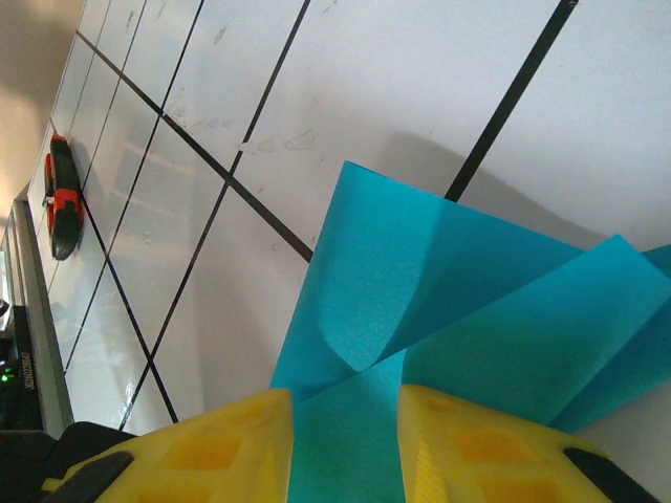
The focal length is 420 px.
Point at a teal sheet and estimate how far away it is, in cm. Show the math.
Position in the image: (451, 293)
Opposite edges: (291, 325), (614, 409)
Apparent size = √((614 − 291)² + (409 − 325)²) = 334 px
Real size ≈ 7.2 cm
Depth = focal length × real size ÷ apparent size = 420 × 7.2 ÷ 334 = 9.1 cm
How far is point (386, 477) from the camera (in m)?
0.095
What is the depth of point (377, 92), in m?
0.125
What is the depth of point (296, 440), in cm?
10.8
